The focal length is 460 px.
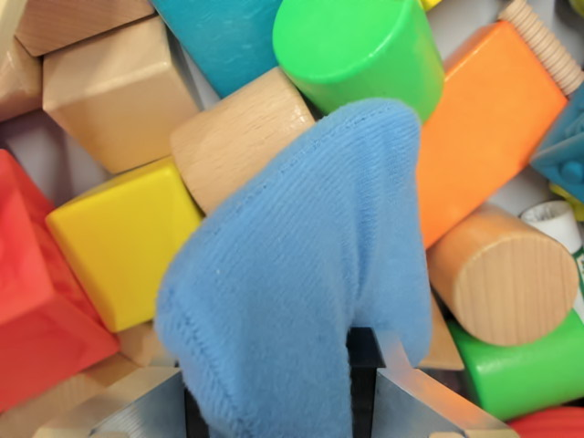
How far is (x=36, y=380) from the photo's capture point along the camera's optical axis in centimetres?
14.7

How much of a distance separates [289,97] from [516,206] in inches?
4.36

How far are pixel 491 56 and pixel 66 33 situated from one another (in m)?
0.14

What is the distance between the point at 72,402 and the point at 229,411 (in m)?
0.11

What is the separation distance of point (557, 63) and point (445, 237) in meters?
0.07

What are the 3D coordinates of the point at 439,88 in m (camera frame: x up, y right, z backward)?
(0.043, 0.046, -0.151)

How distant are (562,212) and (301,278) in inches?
5.33

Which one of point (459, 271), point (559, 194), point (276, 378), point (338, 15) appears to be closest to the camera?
point (276, 378)

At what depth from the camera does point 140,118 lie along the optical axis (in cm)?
16.1

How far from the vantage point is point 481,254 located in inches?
6.00

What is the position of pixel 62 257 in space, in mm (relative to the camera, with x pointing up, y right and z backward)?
(-11, -71, -140)

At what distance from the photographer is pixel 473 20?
17.1 cm

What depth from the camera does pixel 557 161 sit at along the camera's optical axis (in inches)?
5.70

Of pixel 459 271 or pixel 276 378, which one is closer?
pixel 276 378

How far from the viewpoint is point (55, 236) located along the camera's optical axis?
14.2 centimetres

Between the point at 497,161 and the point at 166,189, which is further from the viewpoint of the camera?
the point at 497,161

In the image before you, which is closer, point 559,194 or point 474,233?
point 474,233

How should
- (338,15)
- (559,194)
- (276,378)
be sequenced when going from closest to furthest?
(276,378)
(338,15)
(559,194)

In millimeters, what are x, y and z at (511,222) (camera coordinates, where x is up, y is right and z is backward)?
(-1, 74, -162)

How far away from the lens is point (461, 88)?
15.9cm

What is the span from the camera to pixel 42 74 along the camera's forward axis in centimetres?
16.1

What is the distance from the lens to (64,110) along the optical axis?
0.503 feet

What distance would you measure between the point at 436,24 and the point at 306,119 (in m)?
0.07
